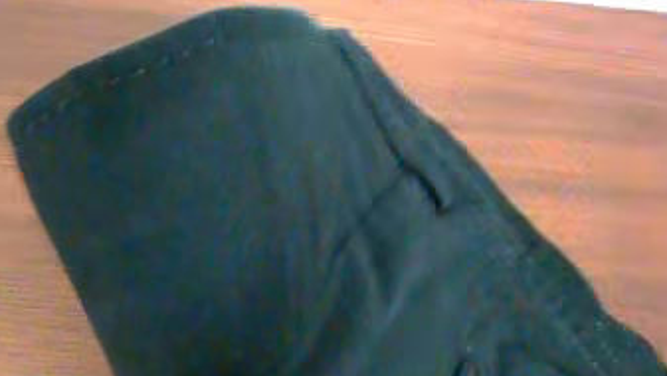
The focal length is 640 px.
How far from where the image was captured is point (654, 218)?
33.2cm

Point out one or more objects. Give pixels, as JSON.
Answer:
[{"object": "clothes", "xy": [333, 283]}]

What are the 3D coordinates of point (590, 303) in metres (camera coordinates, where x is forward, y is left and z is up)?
(0.296, -0.108, -0.050)

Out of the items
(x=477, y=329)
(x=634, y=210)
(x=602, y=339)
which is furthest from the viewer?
(x=634, y=210)

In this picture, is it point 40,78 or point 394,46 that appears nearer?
point 40,78

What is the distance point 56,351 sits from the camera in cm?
25.5

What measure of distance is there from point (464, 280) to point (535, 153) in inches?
3.64

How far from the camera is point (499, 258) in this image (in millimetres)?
286

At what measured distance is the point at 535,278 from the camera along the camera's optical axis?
0.950 ft

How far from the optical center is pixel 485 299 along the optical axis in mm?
274

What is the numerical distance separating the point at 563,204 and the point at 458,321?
0.315 feet

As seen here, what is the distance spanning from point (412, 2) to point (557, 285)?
0.533 ft

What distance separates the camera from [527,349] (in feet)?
0.894

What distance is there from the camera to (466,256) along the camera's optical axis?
0.278m

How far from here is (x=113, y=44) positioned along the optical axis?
31.8 centimetres

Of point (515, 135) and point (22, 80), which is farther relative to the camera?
point (515, 135)

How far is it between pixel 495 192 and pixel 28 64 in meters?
0.232

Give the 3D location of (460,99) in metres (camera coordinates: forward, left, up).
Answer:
(0.339, -0.060, 0.043)
